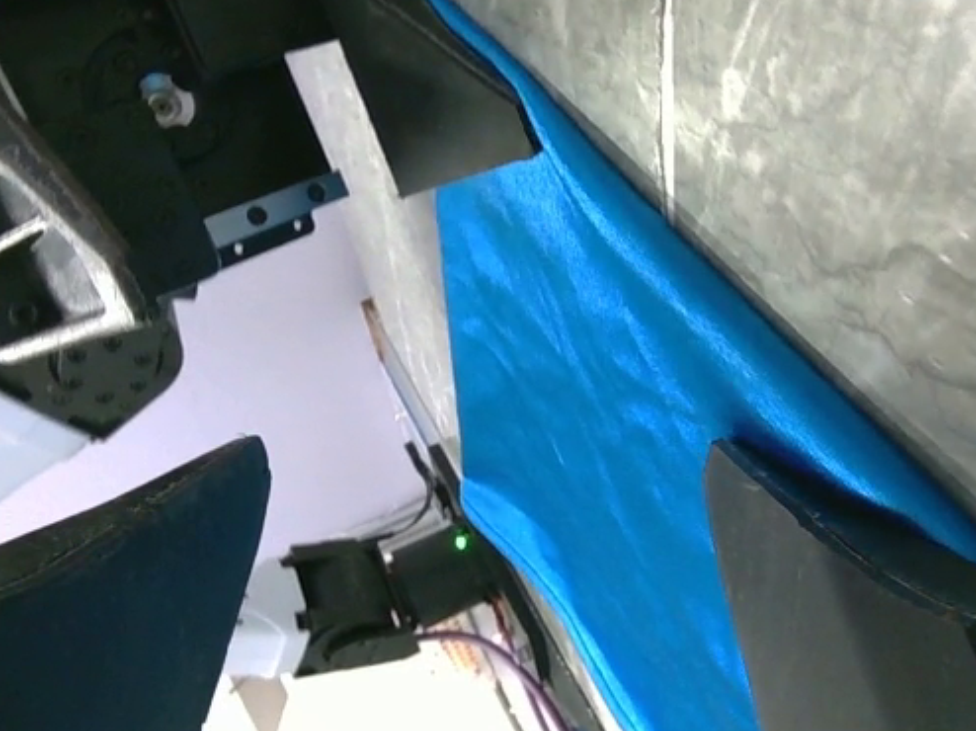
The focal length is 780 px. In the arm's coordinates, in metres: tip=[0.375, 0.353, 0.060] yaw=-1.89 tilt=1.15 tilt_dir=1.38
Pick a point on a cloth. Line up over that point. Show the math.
Cloth: pixel (607, 354)
Going straight down, the gripper lands at: (664, 385)
Error right in the picture ≈ -0.020 m
Error up in the picture ≈ -0.016 m (measured in the arm's xy plane; from this camera angle, the point appears above the landing spot)
Picture right, in the arm's axes = (cos(yaw), sin(yaw)) = (cos(-1.89), sin(-1.89)) = (-0.314, -0.949)
Picture up, in the arm's axes = (-sin(yaw), cos(yaw)) = (0.949, -0.314)
Move = error right · picture right + error up · picture up = -0.020 · (-0.314, -0.949) + (-0.016) · (0.949, -0.314) = (-0.009, 0.024) m
Target = tip + move = (0.375, 0.353) + (-0.009, 0.024) = (0.366, 0.377) m
Distance to move = √((-0.009)² + 0.024²) = 0.026 m
Lined up to begin with (within 0.02 m)? 0.026 ≥ 0.02, so no
